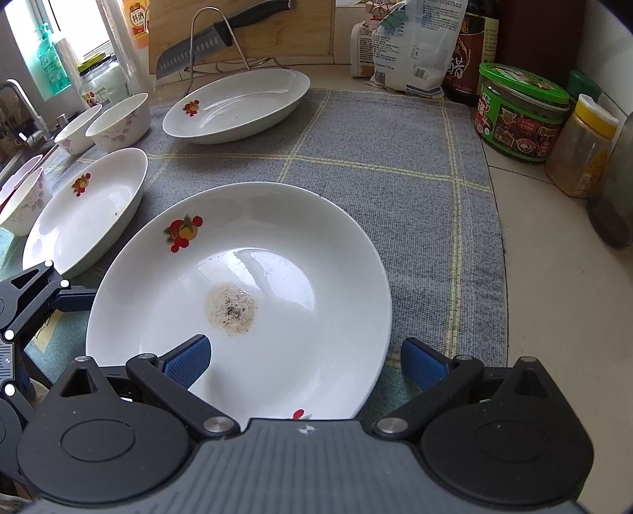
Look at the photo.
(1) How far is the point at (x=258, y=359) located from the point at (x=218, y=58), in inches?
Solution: 16.9 inches
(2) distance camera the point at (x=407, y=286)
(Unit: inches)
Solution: 6.8 inches
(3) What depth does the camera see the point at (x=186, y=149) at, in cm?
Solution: 29.7 centimeters
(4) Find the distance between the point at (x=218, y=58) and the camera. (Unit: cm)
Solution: 34.6 centimeters
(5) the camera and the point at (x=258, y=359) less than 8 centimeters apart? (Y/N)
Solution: N
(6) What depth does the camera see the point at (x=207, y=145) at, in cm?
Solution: 29.3 centimeters
